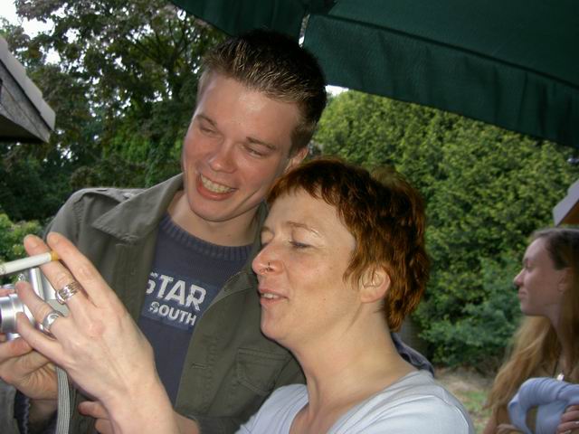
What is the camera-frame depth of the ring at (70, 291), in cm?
56.5
